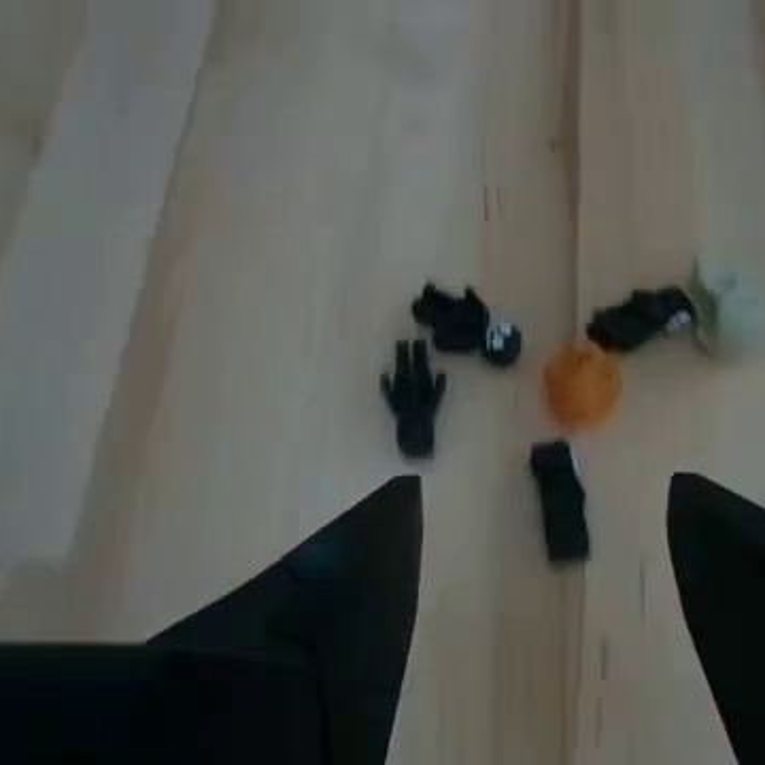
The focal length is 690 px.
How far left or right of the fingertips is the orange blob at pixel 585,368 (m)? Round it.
0.02 m to the right.

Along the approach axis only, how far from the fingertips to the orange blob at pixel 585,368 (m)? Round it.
0.10 m.

